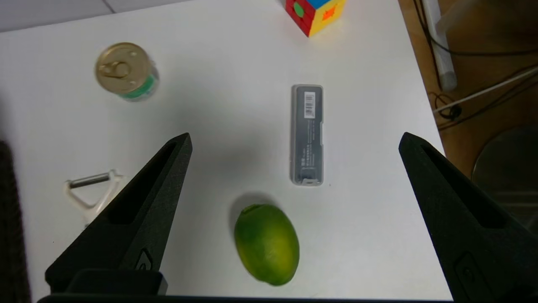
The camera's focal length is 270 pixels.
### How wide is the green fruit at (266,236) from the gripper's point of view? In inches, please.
roughly 2.4 in

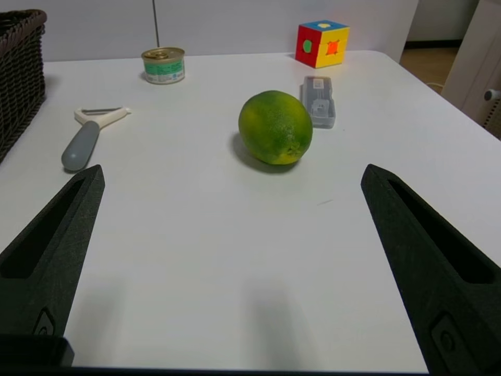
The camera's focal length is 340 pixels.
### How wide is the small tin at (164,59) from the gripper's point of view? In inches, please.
roughly 2.3 in

